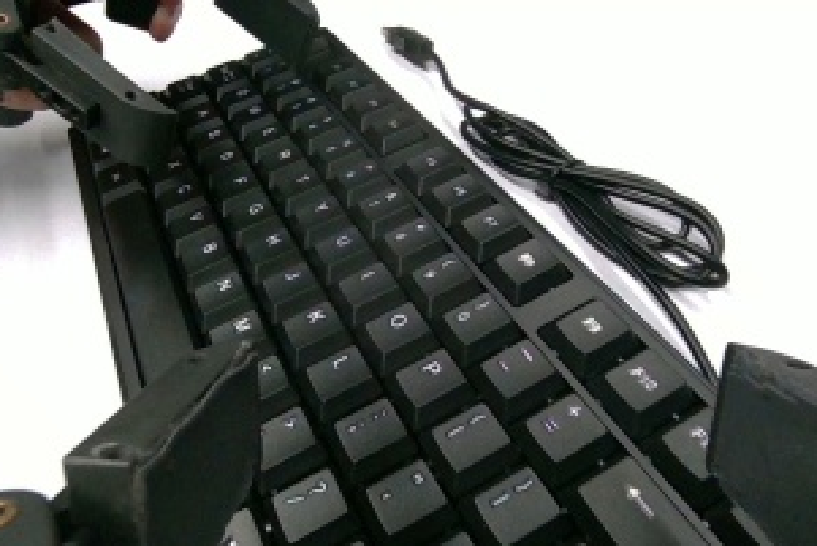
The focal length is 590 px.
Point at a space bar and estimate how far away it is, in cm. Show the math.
Location: (161, 338)
Edges: (120, 293), (173, 280)
Size in the image = √((173 − 120)² + (293 − 280)²) = 55 px
Actual size ≈ 1.7 cm
Distance from the camera = focal length × actual size / size in the image = 590 × 1.7 / 55 = 18.2 cm
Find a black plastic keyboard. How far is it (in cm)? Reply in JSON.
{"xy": [487, 509], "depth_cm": 12.2}
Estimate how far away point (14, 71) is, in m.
0.175
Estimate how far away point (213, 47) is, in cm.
32.2
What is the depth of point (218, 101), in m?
0.253
